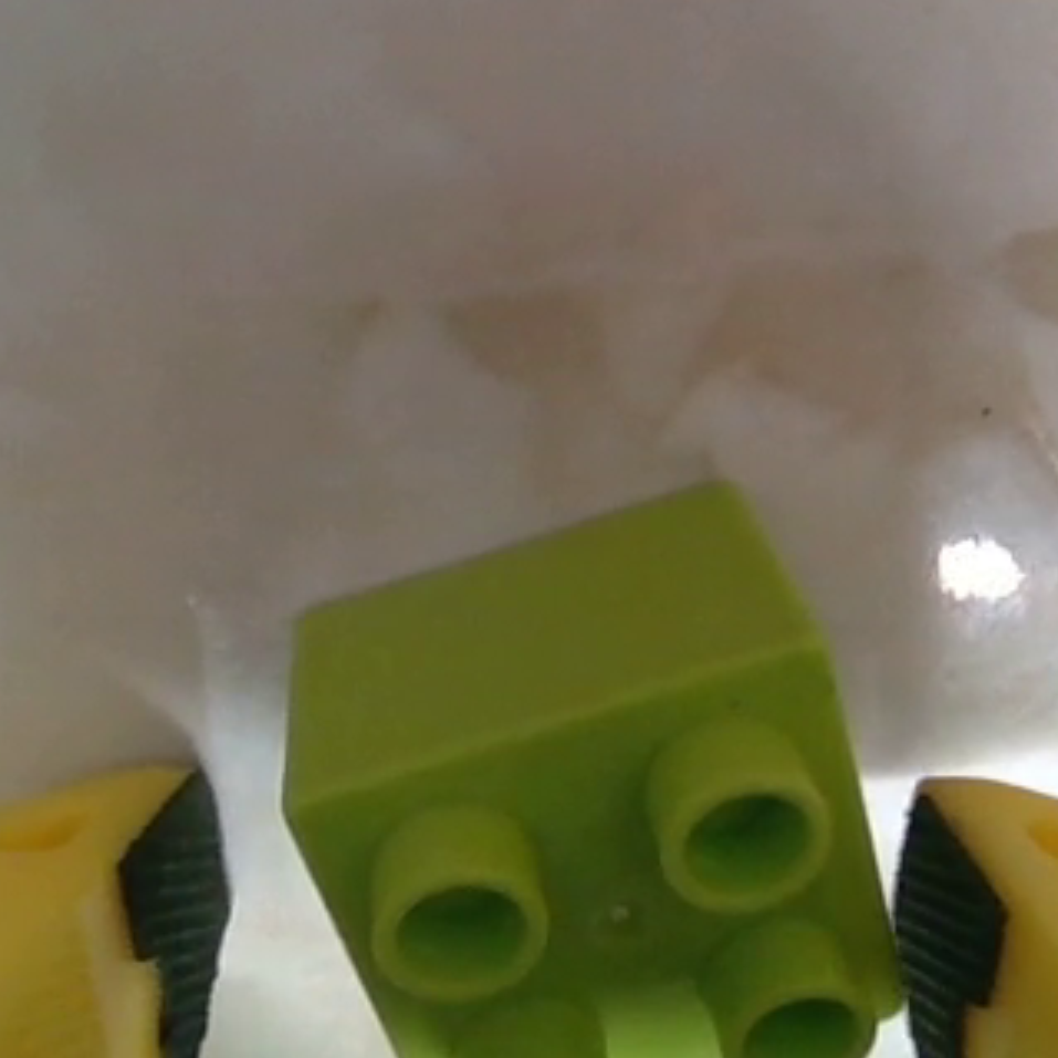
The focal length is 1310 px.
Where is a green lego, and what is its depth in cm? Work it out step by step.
Pixel: (575, 804)
Opposite edges: (336, 920), (849, 759)
Apparent size = √((849 − 336)² + (920 − 759)²) = 538 px
Actual size ≈ 3.1 cm
Distance = focal length × actual size / apparent size = 1310 × 3.1 / 538 = 7.5 cm
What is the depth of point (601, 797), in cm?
7.4
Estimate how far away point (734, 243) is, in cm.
8.3
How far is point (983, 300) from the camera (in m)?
0.087
